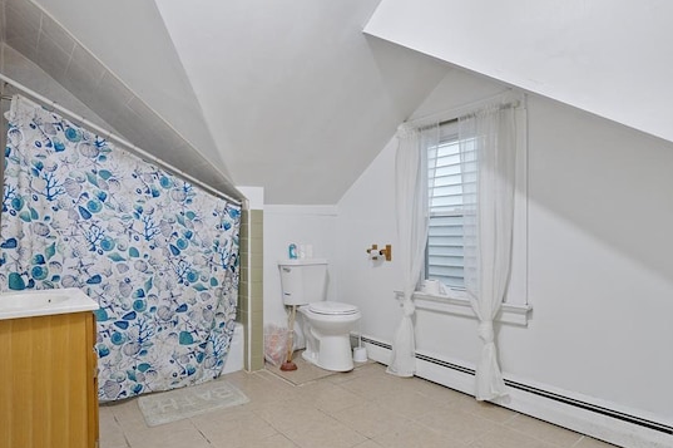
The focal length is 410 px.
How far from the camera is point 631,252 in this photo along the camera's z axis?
2.21m

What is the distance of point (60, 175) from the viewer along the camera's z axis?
7.75 ft

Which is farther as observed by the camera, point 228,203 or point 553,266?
point 228,203

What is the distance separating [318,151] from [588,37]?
193cm

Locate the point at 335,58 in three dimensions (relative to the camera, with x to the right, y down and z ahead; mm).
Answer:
(-14, -1036, 2608)

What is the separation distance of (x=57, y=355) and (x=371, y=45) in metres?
2.38

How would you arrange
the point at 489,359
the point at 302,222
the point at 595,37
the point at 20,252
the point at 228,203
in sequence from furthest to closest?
the point at 302,222 → the point at 228,203 → the point at 489,359 → the point at 20,252 → the point at 595,37

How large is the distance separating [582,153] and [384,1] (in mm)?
1411

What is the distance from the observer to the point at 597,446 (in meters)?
2.18

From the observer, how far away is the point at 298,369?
3.25m

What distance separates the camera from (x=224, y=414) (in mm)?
2455

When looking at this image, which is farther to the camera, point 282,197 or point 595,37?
point 282,197

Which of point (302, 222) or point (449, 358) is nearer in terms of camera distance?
point (449, 358)

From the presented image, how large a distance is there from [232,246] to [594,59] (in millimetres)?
2472

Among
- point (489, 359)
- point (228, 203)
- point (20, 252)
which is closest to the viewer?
point (20, 252)

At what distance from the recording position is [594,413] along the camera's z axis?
228cm

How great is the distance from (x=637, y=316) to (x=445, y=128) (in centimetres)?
165

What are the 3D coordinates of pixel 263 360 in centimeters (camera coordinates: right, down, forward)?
(-61, 113, 333)

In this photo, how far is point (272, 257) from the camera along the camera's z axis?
3538 millimetres

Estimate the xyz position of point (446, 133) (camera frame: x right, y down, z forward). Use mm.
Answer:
(801, -658, 3075)

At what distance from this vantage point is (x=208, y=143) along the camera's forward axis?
2.83m

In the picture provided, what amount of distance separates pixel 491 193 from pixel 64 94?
310 cm

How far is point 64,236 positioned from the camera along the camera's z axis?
236cm
